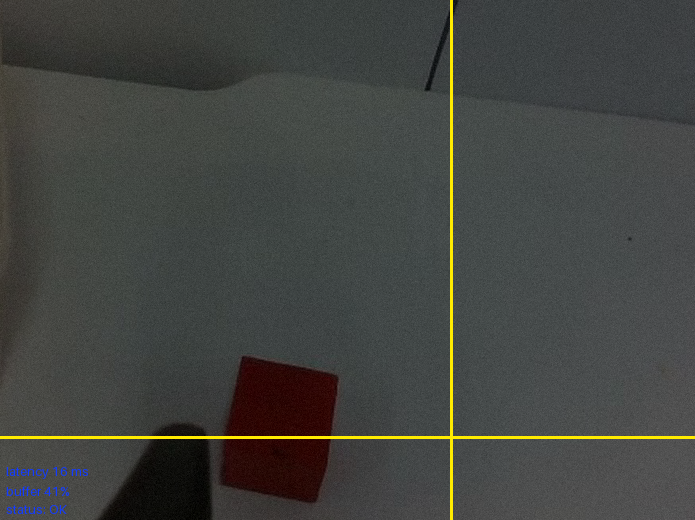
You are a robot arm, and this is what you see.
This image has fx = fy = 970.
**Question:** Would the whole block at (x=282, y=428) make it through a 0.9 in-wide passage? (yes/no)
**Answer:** No

